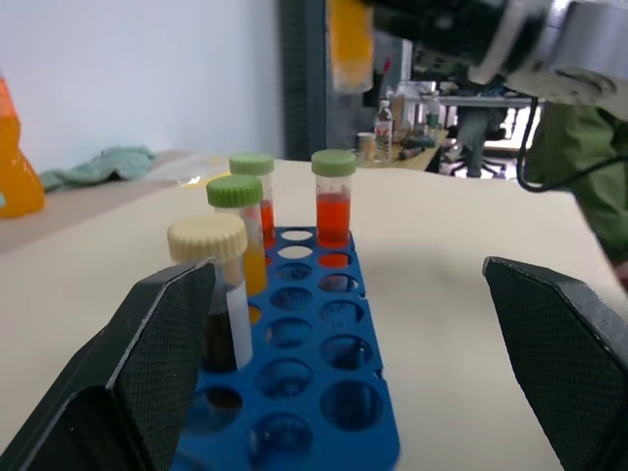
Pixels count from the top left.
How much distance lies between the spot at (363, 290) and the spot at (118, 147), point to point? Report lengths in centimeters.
Roughly 66.7 centimeters in a straight line.

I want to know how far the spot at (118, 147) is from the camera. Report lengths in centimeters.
73.6 centimeters or so.

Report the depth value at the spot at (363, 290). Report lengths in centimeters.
25.1 centimeters from the camera.

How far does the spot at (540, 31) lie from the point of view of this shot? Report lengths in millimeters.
It's roughly 229 millimeters from the lens.

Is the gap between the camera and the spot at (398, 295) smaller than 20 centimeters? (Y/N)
N.

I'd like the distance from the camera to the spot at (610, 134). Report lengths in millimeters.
Looks like 924 millimeters.

